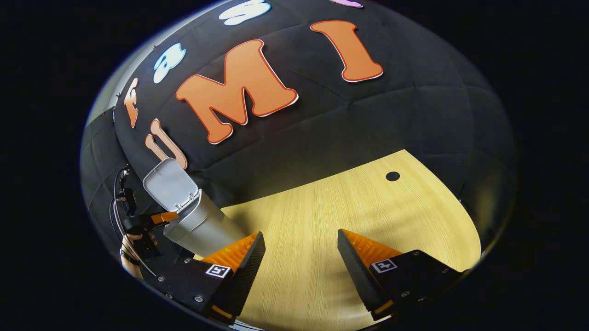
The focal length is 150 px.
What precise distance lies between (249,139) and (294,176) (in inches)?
11.00

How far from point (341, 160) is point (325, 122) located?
8.18 inches

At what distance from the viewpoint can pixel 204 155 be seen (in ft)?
2.013

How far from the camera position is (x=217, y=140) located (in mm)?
568

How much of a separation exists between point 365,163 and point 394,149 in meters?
0.170

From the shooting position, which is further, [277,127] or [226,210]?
[226,210]

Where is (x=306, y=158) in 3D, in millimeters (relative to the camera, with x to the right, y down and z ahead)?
(65, -101, 638)

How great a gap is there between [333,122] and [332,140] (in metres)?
0.085

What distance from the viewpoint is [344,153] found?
615mm

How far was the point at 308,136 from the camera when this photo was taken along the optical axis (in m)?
0.567

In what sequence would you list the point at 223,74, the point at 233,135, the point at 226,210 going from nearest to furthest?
the point at 223,74, the point at 233,135, the point at 226,210

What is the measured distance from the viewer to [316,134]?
1.840 ft

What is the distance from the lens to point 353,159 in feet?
2.081

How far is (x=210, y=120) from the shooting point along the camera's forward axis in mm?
506

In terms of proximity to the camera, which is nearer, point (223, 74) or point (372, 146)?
point (223, 74)

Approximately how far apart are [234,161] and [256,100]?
1.033ft

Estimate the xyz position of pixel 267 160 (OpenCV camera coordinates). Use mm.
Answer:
(-100, -96, 643)

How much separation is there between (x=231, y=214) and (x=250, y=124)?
53.8 centimetres

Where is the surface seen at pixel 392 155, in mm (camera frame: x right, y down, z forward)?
(492, -136, 612)

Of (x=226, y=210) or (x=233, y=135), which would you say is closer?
(x=233, y=135)

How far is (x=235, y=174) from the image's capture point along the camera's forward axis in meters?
0.693

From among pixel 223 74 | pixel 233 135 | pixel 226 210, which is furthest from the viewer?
pixel 226 210

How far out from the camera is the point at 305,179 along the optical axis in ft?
2.352
